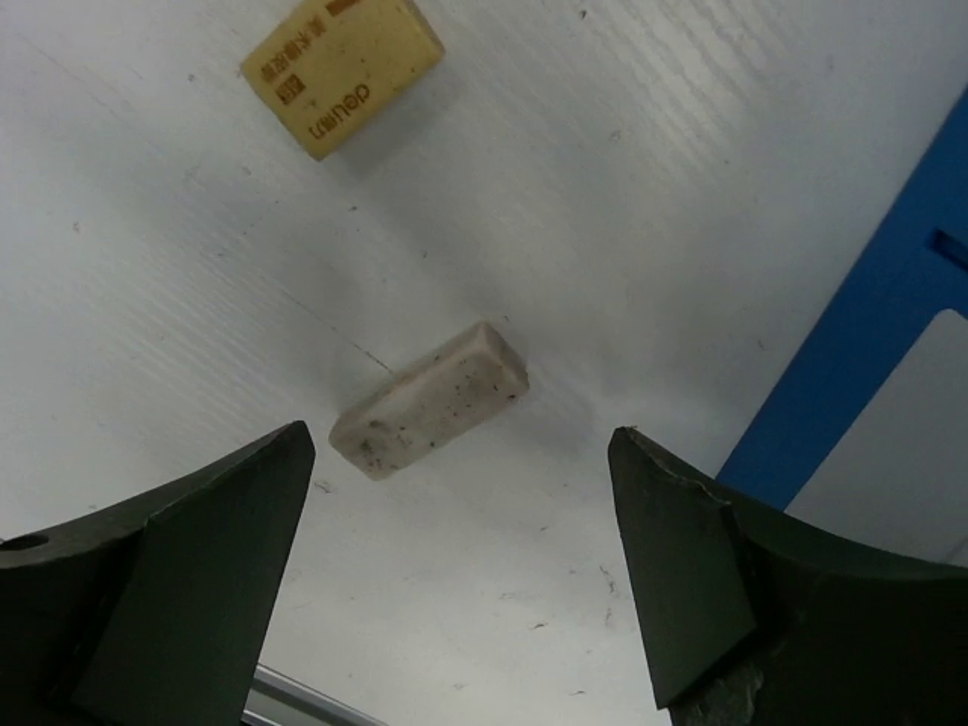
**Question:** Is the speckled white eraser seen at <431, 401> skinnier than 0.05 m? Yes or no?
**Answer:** Yes

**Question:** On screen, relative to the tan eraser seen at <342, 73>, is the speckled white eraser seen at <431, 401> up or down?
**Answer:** Down

